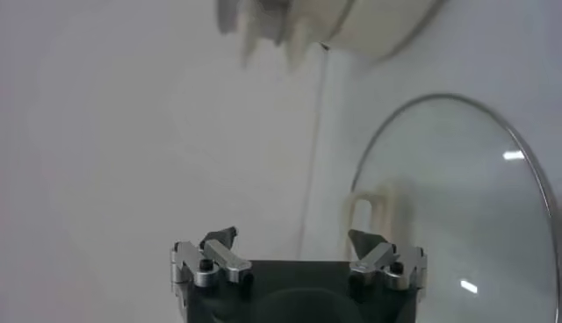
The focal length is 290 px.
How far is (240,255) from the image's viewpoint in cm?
65.3

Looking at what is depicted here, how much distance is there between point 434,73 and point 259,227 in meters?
0.484

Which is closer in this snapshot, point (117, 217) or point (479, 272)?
point (479, 272)

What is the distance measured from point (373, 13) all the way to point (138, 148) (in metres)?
0.539

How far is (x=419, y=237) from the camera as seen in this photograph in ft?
0.925

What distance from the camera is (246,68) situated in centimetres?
64.5

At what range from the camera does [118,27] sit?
1.995ft

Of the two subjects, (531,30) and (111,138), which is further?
(111,138)

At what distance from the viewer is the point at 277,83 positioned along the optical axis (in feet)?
2.140

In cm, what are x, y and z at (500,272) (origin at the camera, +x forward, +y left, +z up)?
(20.0, -15.2, -7.7)

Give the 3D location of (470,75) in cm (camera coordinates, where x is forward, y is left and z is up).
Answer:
(24.2, -15.9, 7.4)

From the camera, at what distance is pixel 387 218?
34.0 centimetres

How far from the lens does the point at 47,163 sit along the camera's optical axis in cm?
60.4

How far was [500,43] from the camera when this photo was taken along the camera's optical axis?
0.217m

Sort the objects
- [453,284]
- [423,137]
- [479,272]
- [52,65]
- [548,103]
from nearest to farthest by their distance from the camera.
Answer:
[548,103]
[479,272]
[453,284]
[423,137]
[52,65]

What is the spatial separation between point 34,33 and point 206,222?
525mm

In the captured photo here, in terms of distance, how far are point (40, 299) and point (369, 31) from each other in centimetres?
80.6
